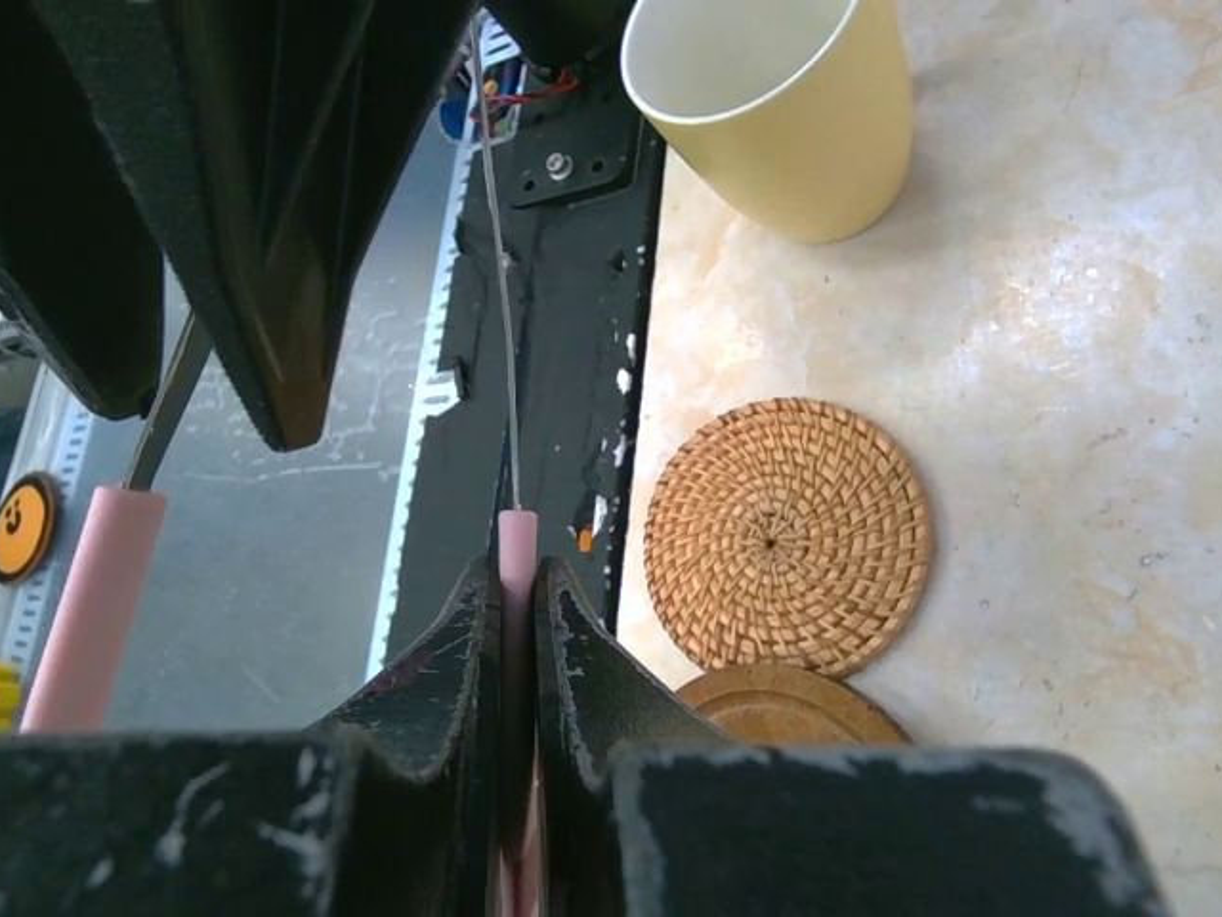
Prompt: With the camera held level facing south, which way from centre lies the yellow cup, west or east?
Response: west

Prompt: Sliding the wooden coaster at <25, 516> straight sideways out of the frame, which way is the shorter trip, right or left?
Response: left

